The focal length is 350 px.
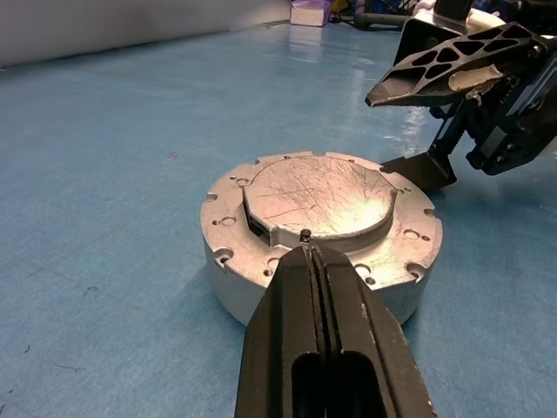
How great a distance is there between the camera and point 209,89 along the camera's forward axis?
0.399 metres

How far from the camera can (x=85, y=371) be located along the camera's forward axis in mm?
117

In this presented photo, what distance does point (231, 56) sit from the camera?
0.566 metres

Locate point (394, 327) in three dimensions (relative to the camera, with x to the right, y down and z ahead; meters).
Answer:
(0.022, 0.021, 0.066)

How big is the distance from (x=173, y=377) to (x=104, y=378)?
0.077ft

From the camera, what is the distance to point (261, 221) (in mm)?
118

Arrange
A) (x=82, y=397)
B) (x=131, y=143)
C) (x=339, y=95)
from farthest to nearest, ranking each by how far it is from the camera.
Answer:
(x=339, y=95), (x=131, y=143), (x=82, y=397)

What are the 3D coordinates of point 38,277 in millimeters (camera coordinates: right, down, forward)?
(-107, 27, 151)

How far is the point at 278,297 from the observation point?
7.4 centimetres

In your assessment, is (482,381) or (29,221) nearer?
(482,381)

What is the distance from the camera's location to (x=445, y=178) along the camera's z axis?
210 mm

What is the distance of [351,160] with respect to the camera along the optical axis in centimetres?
15.9

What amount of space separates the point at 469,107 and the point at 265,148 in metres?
0.146

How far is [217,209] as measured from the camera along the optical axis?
0.430ft

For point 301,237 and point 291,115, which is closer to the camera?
point 301,237

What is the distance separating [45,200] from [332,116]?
0.836 ft

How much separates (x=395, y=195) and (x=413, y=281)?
3.9 centimetres

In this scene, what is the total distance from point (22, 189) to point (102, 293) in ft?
0.382

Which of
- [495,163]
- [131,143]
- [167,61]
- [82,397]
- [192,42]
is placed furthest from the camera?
[192,42]

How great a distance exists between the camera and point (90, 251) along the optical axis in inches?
6.54

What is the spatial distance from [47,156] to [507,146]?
297mm

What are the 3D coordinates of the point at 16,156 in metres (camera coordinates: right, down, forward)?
(-0.191, -0.045, 0.244)

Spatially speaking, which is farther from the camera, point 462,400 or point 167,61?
point 167,61
